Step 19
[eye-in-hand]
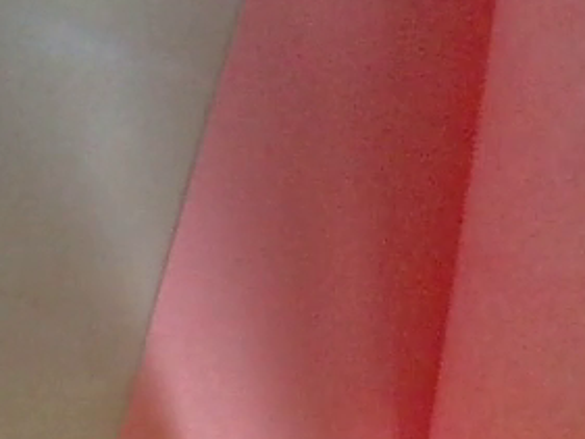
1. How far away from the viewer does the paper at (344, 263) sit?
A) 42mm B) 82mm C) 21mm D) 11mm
B
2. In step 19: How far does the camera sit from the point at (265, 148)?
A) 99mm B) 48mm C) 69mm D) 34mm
C
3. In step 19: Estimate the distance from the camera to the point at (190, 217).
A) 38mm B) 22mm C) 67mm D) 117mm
C
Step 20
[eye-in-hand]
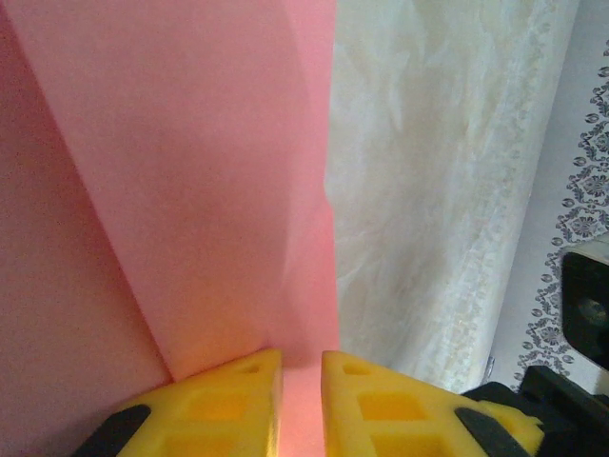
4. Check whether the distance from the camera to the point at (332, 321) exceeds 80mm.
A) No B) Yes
B
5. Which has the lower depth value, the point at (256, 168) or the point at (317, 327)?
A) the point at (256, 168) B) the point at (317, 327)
A
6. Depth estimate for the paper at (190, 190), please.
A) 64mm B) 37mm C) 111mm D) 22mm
A
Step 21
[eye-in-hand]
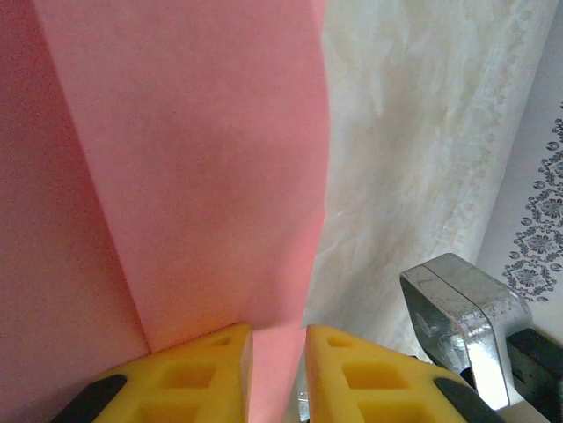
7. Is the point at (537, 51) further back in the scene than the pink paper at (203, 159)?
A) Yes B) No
A
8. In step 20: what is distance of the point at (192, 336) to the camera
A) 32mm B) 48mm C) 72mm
C
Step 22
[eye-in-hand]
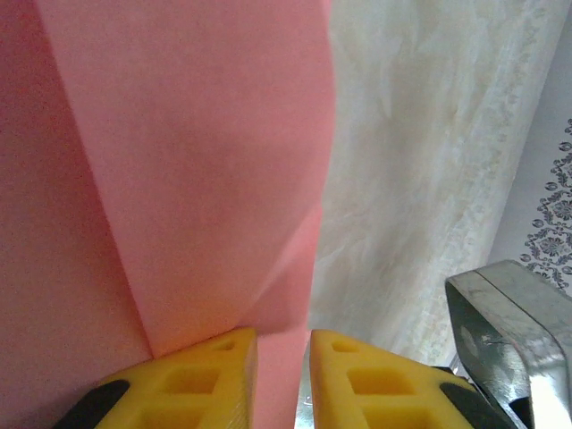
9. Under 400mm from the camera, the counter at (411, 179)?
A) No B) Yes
B
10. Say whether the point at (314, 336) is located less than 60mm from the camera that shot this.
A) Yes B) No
B
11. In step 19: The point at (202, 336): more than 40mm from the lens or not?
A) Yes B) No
A
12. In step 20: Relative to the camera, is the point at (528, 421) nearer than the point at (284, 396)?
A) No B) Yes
A
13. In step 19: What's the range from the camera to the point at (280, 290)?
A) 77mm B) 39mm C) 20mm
A
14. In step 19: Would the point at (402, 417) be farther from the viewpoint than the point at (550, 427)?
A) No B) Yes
A
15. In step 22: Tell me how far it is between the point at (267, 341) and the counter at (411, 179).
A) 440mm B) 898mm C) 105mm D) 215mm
C
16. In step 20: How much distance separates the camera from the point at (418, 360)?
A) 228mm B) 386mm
A
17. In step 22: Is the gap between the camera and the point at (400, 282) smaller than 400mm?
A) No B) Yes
B
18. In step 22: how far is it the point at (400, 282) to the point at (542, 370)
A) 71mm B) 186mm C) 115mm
C
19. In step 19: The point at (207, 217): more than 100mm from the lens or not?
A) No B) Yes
A
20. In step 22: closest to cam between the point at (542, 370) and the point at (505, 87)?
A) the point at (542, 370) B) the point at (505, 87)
A
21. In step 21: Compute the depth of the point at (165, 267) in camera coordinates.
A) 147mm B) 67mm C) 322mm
B
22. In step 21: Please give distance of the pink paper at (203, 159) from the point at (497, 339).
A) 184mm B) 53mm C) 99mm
C
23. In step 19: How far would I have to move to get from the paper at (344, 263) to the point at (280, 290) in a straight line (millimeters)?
8mm
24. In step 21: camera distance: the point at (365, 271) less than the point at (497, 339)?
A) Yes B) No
B
